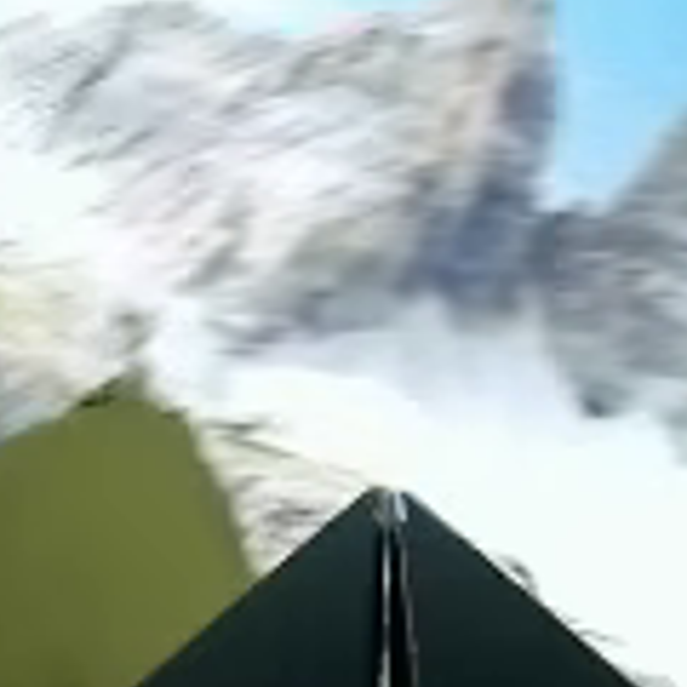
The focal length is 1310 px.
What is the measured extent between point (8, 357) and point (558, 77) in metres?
0.36

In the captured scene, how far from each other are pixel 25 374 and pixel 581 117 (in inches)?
13.48

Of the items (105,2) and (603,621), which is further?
(105,2)

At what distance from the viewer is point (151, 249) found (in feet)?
2.33

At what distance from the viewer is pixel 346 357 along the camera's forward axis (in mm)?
650

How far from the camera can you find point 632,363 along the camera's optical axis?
63.6 centimetres

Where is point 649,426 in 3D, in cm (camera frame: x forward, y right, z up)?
(61.1, 14.4, -3.9)

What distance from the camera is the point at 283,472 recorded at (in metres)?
0.61

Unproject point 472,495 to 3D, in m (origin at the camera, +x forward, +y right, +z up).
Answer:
(0.592, 0.058, -0.069)

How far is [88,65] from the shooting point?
816mm

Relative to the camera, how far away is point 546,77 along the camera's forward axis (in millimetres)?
780

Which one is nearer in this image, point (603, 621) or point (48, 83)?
point (603, 621)

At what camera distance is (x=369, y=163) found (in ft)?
2.43

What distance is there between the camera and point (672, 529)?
1.881 ft

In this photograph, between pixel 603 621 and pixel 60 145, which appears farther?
pixel 60 145

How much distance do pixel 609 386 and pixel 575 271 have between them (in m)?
0.08

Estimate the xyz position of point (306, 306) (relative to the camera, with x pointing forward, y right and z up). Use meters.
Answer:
(0.674, -0.019, 0.019)

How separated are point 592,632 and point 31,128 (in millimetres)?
448

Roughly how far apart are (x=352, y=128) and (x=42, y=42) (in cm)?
21.6

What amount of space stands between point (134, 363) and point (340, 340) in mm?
103

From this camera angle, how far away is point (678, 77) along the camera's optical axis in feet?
2.53
